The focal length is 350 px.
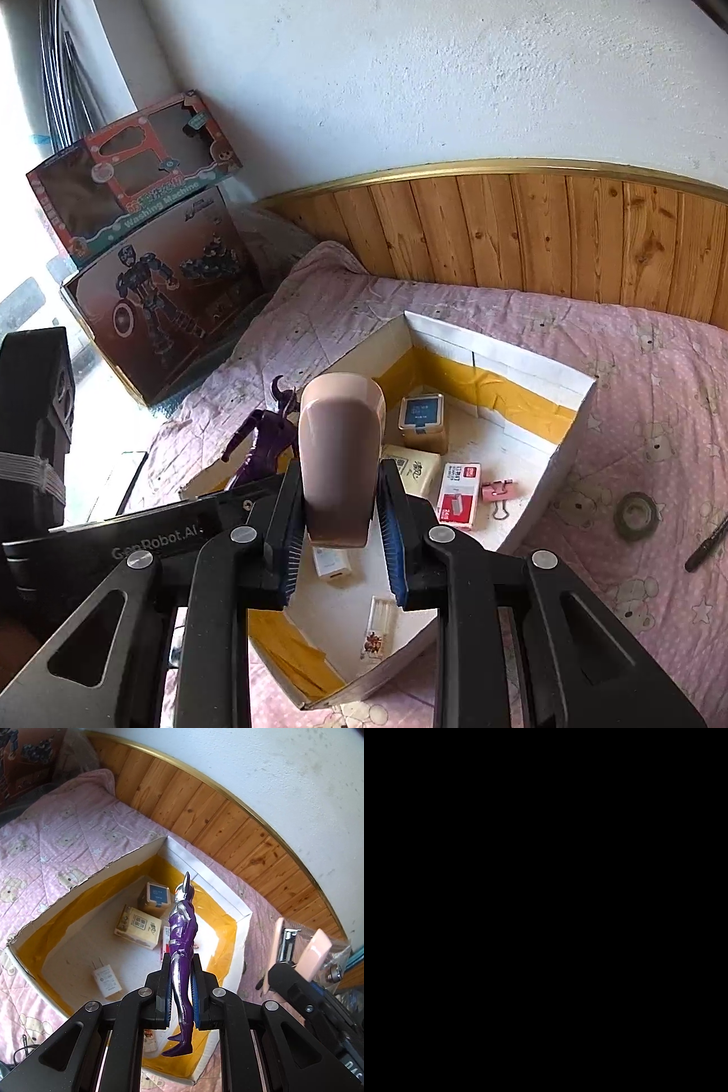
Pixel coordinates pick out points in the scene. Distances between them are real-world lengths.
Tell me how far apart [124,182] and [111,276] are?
0.223m

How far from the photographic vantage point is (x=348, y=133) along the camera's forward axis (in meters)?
0.538

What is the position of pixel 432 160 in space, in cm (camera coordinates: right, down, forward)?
(11.9, -34.1, 50.1)

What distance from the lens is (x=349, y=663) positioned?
211 mm

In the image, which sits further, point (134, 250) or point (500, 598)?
point (134, 250)

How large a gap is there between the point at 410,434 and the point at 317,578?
173 millimetres

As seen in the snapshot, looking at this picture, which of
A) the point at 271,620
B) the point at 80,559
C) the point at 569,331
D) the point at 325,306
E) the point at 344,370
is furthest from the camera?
the point at 325,306

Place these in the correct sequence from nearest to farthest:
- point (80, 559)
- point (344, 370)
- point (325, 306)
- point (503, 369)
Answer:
point (80, 559) → point (503, 369) → point (344, 370) → point (325, 306)

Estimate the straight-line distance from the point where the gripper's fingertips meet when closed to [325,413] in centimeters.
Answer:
4.7

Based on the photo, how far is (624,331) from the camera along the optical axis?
1.317ft

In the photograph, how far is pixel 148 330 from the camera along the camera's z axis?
2.035 ft

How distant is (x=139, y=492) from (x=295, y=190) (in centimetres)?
68.9

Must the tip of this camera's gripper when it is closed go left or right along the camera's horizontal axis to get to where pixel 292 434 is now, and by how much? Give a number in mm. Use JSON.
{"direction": "left", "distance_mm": 32}

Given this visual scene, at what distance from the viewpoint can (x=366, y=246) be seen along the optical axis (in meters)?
0.706

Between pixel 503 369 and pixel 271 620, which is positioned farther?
pixel 503 369

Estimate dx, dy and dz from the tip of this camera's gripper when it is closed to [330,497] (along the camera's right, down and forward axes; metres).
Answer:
(-0.002, -0.004, -0.032)

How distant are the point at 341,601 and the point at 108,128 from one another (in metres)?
0.943

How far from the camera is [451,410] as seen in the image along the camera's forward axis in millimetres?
407

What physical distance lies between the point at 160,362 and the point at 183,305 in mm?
140

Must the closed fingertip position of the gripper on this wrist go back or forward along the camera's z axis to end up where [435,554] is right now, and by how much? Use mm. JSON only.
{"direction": "back", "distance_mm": 56}

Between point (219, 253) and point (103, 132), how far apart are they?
44.0 cm

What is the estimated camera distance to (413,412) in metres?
0.356

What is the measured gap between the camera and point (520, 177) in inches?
16.92

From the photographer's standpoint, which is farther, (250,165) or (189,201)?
(250,165)

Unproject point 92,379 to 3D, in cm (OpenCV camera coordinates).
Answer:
(-89.3, 4.2, 87.8)

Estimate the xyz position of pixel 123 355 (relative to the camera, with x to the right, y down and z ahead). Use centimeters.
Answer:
(-48.2, -2.4, 57.3)

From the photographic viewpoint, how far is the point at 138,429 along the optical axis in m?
0.578
